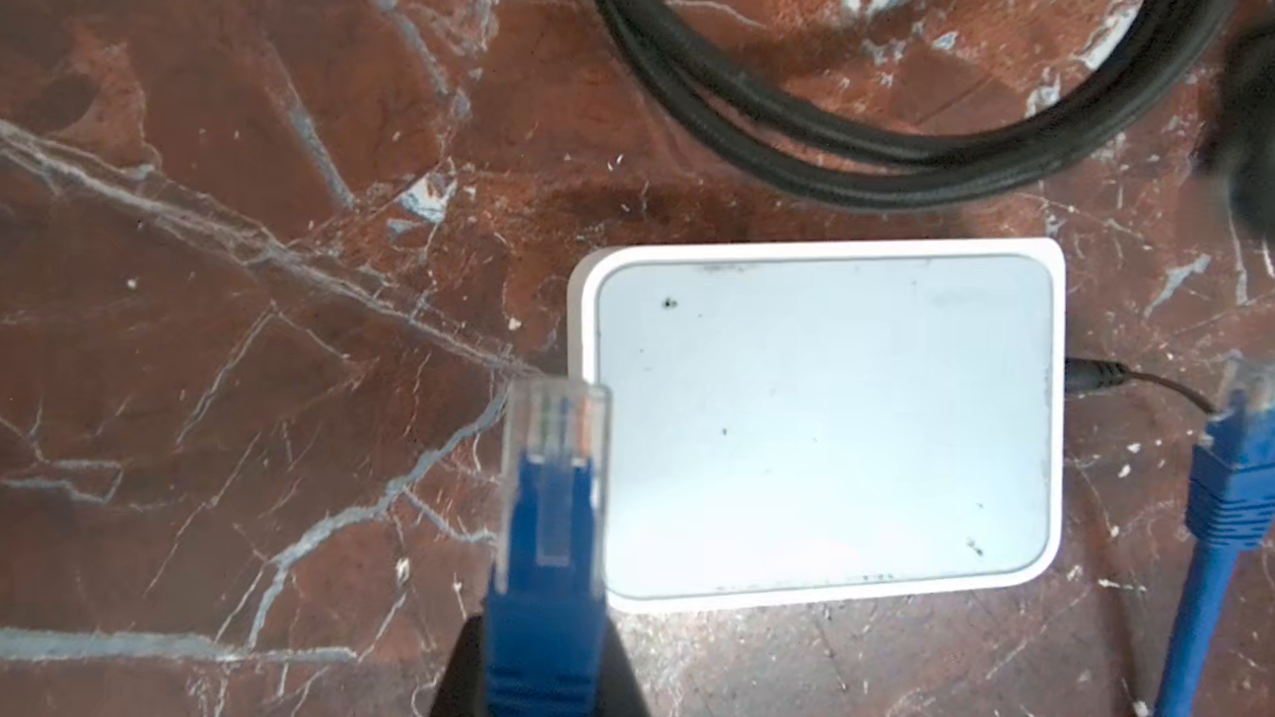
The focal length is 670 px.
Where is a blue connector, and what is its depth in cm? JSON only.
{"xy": [548, 576], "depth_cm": 7.1}
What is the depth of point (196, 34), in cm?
14.3
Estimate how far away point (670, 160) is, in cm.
15.4
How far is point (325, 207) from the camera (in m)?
0.147
